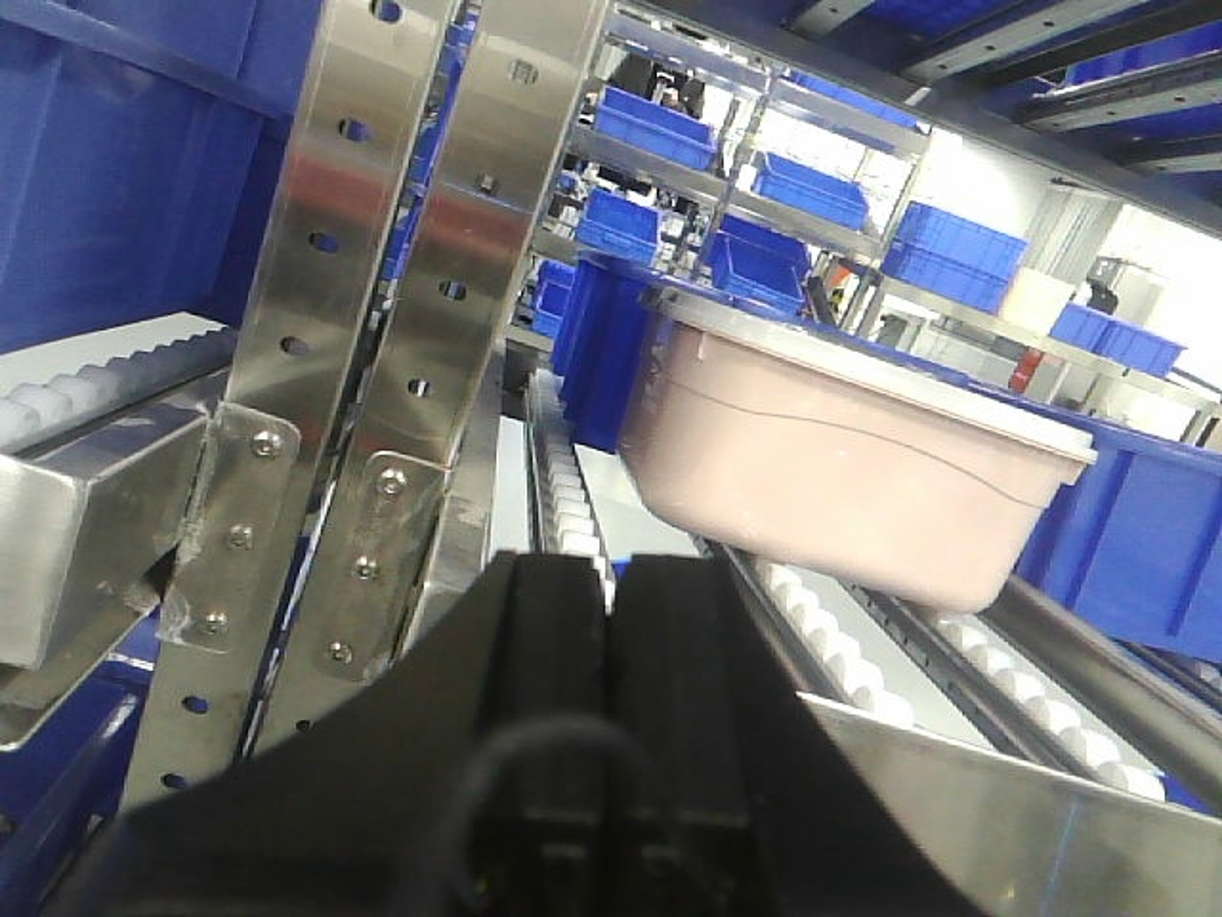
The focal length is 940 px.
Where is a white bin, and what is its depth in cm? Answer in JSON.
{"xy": [842, 469], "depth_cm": 61.3}
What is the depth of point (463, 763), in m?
0.07
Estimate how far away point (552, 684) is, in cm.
8.8
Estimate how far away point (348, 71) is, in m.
0.38
